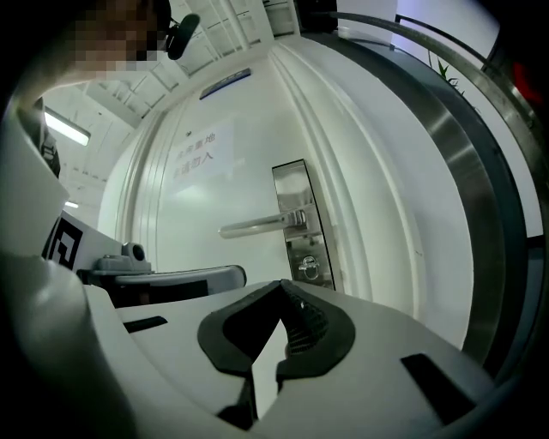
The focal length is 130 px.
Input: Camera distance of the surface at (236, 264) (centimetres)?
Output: 24.7
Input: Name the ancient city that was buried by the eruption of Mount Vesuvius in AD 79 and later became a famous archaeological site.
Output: The city was Pompeii.
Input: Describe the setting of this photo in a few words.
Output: Indoors, in front of a door
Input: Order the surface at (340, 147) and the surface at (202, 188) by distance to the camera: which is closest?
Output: surface at (340, 147)
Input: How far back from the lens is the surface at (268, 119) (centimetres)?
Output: 30.7
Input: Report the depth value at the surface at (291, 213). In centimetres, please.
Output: 17.0
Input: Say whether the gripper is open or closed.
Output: Slightly open
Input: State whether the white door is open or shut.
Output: Shut
